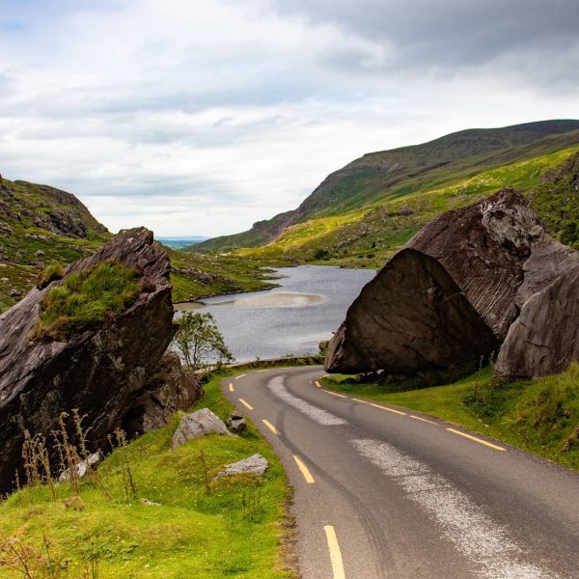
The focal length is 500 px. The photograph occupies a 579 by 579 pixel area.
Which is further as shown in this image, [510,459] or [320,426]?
[320,426]

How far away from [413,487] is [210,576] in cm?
623

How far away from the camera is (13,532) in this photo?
11.3 meters

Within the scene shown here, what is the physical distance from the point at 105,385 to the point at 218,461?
10897 mm

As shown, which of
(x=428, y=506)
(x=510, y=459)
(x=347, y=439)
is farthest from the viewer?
(x=347, y=439)

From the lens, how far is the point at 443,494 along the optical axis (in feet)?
39.4

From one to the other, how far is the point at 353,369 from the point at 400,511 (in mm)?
25452

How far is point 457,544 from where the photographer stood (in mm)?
9234

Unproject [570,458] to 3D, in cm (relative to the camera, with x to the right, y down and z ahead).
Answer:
(767, 462, 1368)

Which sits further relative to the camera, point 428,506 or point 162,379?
point 162,379

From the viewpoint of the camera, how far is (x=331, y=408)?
89.9ft

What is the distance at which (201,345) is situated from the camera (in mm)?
60531

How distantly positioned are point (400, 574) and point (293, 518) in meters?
3.57

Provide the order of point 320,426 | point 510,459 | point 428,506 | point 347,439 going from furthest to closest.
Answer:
point 320,426
point 347,439
point 510,459
point 428,506

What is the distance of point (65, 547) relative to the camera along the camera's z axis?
31.7 ft

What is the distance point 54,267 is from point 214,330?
110 feet

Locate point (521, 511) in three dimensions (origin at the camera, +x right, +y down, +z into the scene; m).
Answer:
(4.89, 4.69, 10.58)

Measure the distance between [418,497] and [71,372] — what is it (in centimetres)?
1736

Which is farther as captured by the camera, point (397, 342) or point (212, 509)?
point (397, 342)

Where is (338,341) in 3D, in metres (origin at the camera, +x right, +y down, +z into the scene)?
(3.70, 3.92, 38.09)

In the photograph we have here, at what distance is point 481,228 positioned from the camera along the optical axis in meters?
28.2

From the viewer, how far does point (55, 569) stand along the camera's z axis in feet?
27.9

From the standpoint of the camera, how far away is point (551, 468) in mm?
13359
